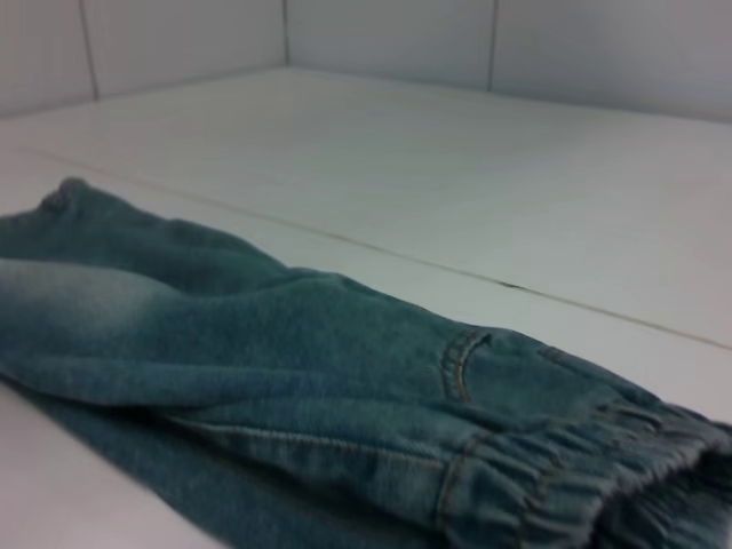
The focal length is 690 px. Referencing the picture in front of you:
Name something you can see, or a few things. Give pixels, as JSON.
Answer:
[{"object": "waistband", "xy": [561, 480]}]

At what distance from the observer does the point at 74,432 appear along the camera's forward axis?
0.311 metres

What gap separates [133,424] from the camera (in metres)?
0.311

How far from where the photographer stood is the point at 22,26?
849 mm

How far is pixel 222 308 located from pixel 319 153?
433 millimetres

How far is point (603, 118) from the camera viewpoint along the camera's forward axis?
3.075ft

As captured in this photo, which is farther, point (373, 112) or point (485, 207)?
point (373, 112)

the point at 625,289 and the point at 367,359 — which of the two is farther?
the point at 625,289

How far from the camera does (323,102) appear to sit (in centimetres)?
102.0

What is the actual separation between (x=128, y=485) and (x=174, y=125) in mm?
665

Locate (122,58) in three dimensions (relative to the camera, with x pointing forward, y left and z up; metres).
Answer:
(0.976, 0.349, 0.304)

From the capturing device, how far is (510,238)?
535 mm

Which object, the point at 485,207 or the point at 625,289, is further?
the point at 485,207

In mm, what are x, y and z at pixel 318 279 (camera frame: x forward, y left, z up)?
(367, 29, -2)

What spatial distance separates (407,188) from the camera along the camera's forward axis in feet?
2.140

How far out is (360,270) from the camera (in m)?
0.479

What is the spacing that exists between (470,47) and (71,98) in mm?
578

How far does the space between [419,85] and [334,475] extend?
37.78 inches
